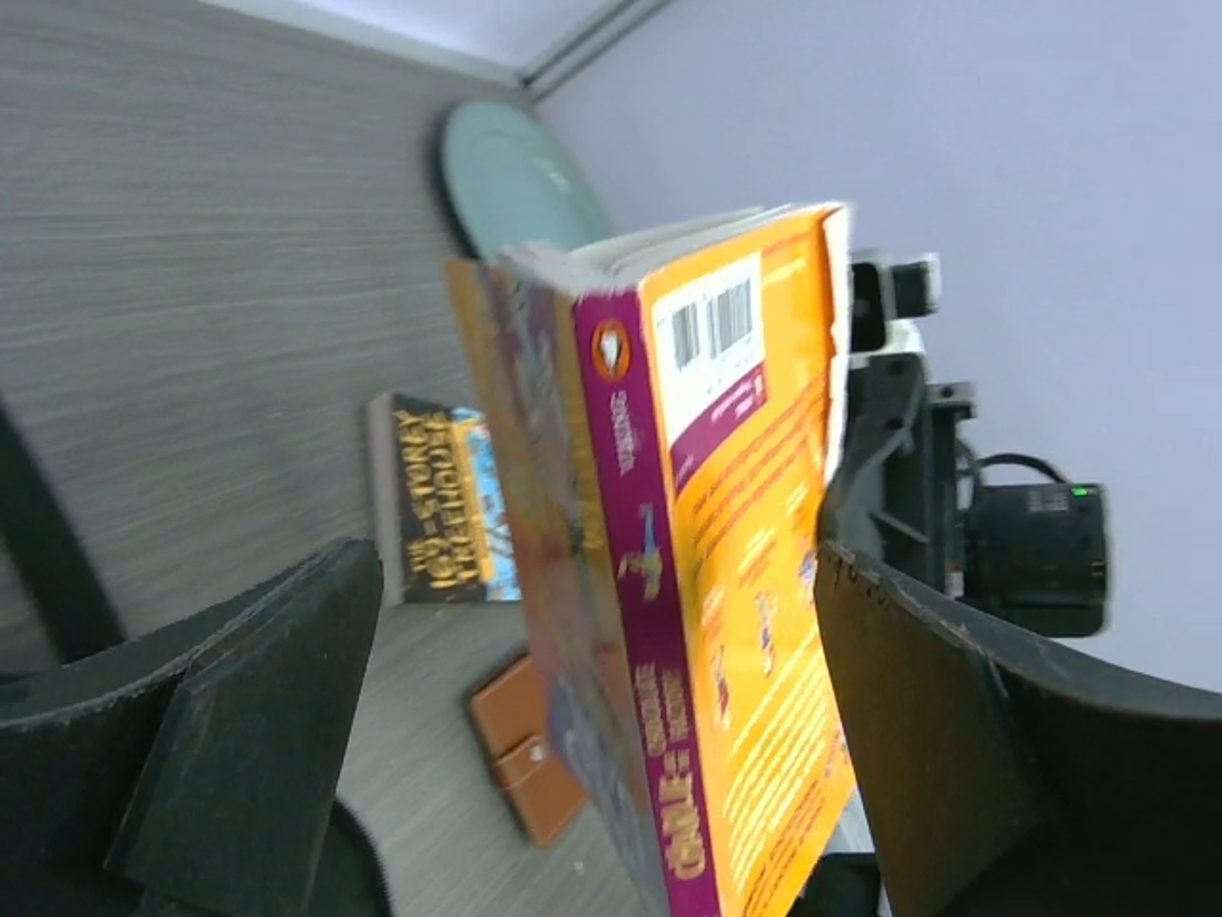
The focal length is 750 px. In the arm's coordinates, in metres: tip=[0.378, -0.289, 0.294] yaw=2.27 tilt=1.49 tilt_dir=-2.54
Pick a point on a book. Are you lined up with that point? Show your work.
Book: pixel (716, 574)
Where the gripper would land if lowered vertically: (596, 554)
Gap right in the picture ≈ 0.030 m
Gap up in the picture ≈ 0.003 m
Picture right, in the arm's axes = (cos(yaw), sin(yaw)) = (cos(2.27), sin(2.27)) = (-0.644, 0.765)
Picture up, in the arm's axes = (-sin(yaw), cos(yaw)) = (-0.765, -0.644)
Move = gap right × picture right + gap up × picture up = 0.030 × (-0.644, 0.765) + 0.003 × (-0.765, -0.644) = (-0.022, 0.021) m
Goal = tip + move = (0.378, -0.289) + (-0.022, 0.021) = (0.356, -0.268) m
Distance to move = √((-0.022)² + 0.021²) = 0.030 m
Lined up (within 0.02 m)? 0.030 ≥ 0.02, so no
